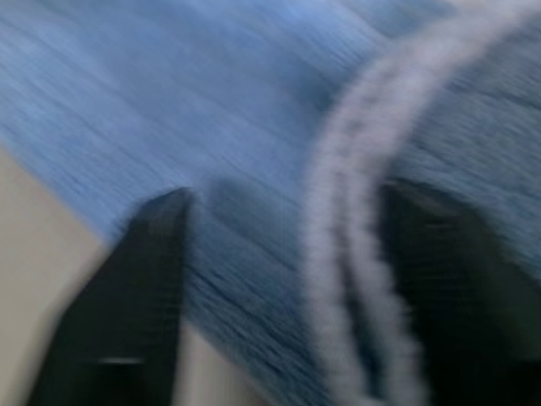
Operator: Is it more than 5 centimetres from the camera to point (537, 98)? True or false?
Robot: True
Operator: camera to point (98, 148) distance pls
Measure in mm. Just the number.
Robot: 129
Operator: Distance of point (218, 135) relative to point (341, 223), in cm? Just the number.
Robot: 4.4
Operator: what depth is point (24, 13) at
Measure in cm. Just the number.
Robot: 15.8
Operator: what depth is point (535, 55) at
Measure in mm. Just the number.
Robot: 97
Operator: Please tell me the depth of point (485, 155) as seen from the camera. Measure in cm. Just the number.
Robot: 9.4
